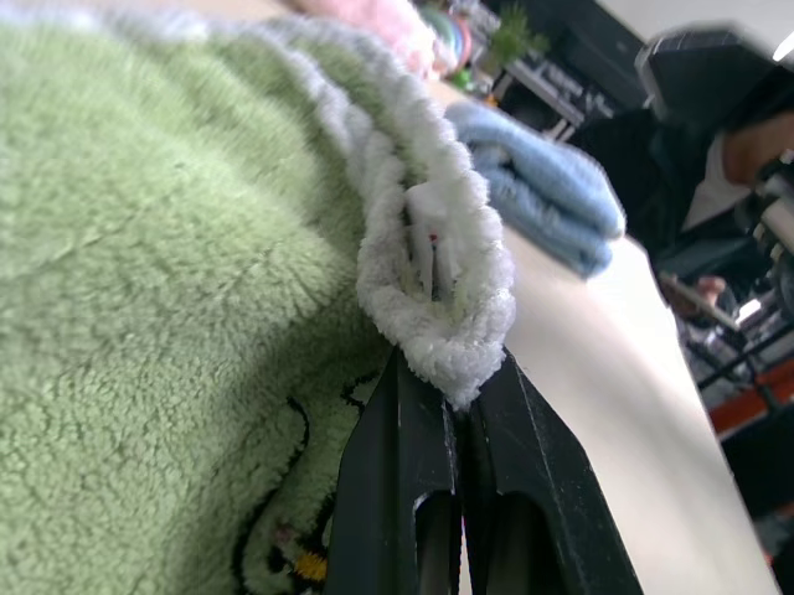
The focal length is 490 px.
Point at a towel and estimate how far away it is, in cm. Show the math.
Position in the image: (550, 191)
Edges: (455, 126), (616, 238)
Size in pixels = sqrt((616 - 455)**2 + (238 - 126)**2) = 196 px
Physical size ~ 14.8 cm
Distance = focal length * physical size / size in pixels = 490 * 14.8 / 196 = 37.0 cm
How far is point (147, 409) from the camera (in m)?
0.07
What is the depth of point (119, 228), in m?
0.07
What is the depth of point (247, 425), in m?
0.08
